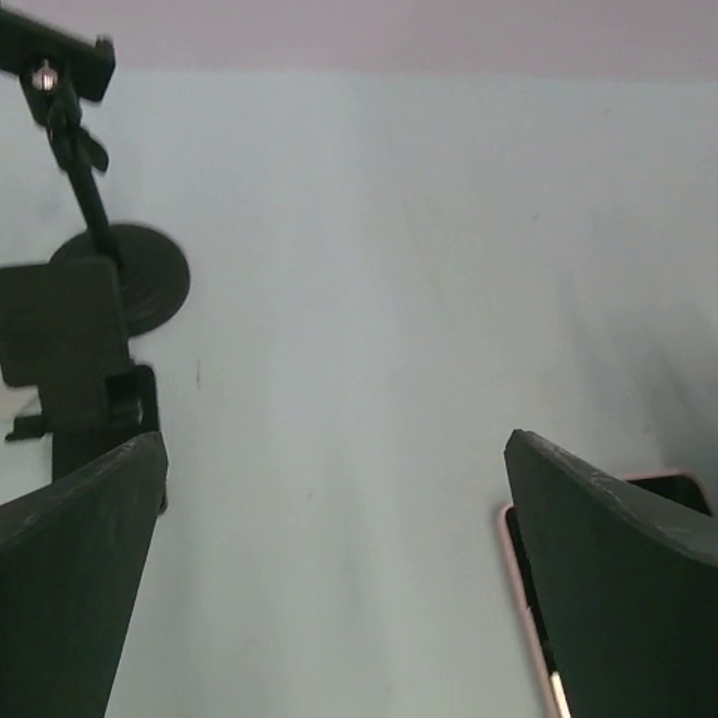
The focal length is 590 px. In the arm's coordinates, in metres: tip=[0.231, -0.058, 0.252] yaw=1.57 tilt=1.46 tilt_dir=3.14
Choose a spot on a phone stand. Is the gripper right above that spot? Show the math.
Phone stand: pixel (60, 71)
Where the gripper would land: (309, 611)
Offset right in the picture ≈ -0.155 m
Offset up in the picture ≈ 0.253 m
Picture right, in the arm's axes = (cos(yaw), sin(yaw)) = (cos(1.57), sin(1.57)) = (0.001, 1.000)
Picture up, in the arm's axes = (-sin(yaw), cos(yaw)) = (-1.000, 0.001)
Move = offset right · picture right + offset up · picture up = -0.155 · (0.001, 1.000) + 0.253 · (-1.000, 0.001) = (-0.253, -0.155) m
Target = tip + move = (0.231, -0.058) + (-0.253, -0.155) = (-0.022, -0.213) m
Distance to move = √((-0.253)² + (-0.155)²) = 0.297 m
Lined up (within 0.02 m)? 0.297 ≥ 0.02, so no
